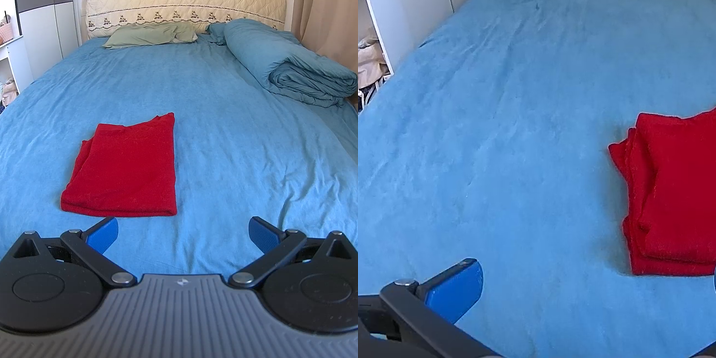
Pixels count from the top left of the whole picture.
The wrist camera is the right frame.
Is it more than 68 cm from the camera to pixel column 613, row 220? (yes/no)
no
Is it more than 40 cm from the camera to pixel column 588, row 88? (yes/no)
yes
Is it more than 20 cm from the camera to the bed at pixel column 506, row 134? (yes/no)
yes
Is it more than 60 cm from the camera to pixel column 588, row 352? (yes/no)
no
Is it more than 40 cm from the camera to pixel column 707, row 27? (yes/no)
yes
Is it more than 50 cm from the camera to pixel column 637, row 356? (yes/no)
no
